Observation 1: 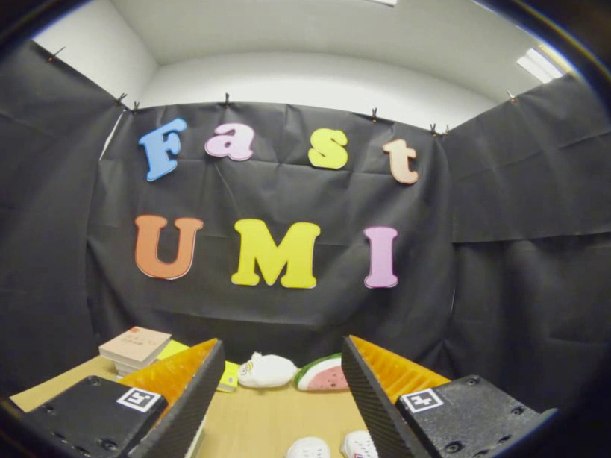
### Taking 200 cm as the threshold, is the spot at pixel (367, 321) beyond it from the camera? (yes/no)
No

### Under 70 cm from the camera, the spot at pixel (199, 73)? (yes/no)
No

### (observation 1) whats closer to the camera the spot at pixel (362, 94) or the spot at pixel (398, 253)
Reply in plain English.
The spot at pixel (398, 253), I think.

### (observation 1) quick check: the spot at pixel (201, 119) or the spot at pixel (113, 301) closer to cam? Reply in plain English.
Going with the spot at pixel (113, 301).

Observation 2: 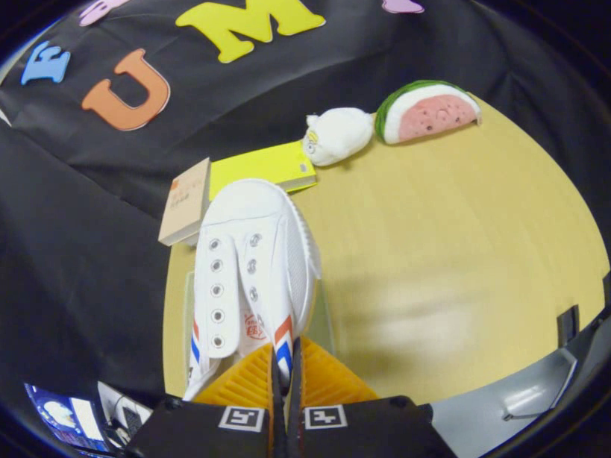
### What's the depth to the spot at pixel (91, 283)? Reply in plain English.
Close to 28.3 cm.

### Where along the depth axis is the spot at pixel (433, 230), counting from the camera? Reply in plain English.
14.7 cm from the camera.

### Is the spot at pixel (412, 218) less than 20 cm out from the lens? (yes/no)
Yes

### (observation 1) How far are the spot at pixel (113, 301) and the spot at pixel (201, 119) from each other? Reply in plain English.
Looks like 112.2 cm.

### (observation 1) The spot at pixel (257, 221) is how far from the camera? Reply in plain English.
Maybe 96.7 cm.

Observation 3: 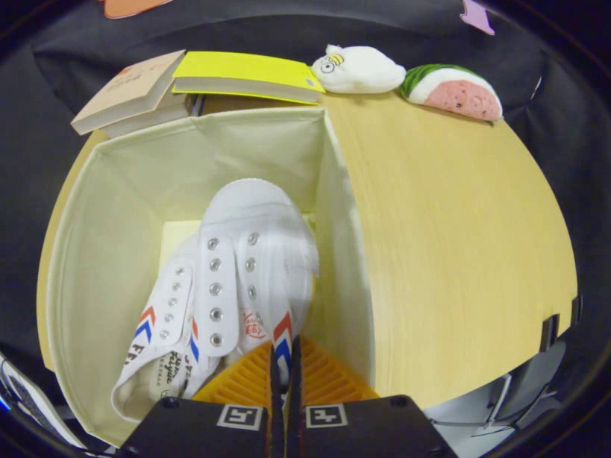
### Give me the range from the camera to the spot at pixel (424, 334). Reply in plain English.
The camera is 16.8 cm from the spot at pixel (424, 334).

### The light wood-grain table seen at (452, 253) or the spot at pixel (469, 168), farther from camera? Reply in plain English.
The spot at pixel (469, 168) is the more distant one.

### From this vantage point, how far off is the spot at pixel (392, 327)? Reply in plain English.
Its depth is about 17.2 cm.

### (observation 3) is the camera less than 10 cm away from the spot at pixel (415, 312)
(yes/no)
No

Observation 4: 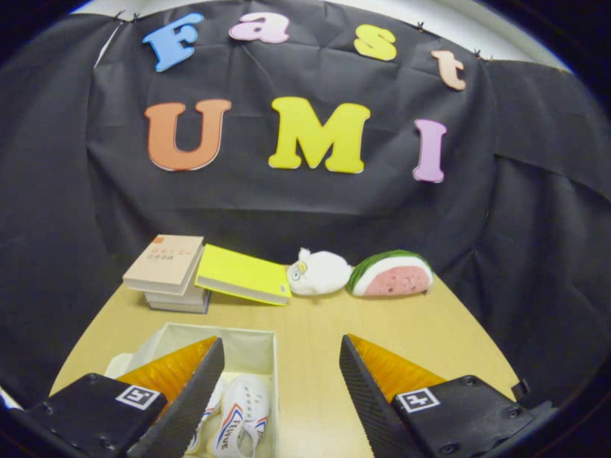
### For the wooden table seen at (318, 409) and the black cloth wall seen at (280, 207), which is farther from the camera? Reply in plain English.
The black cloth wall is more distant.

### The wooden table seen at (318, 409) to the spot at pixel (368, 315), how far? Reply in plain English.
The distance is about 26.2 cm.

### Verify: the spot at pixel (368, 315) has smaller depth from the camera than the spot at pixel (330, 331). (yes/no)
No

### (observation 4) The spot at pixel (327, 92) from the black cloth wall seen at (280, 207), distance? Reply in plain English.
Best guess: 49.6 cm.

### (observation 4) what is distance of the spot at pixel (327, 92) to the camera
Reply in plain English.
Somewhere near 68.7 cm.

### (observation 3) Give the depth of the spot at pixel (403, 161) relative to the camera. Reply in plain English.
I'd say 24.7 cm.

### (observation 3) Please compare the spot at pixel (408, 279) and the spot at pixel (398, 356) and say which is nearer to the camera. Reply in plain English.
Should be the spot at pixel (398, 356).

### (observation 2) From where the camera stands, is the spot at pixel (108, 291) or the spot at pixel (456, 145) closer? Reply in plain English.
It looks like the spot at pixel (456, 145) is nearer.

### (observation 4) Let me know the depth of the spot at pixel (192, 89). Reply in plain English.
Estimated at 61.8 cm.

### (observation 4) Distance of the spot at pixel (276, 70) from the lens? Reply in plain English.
Close to 63.6 cm.

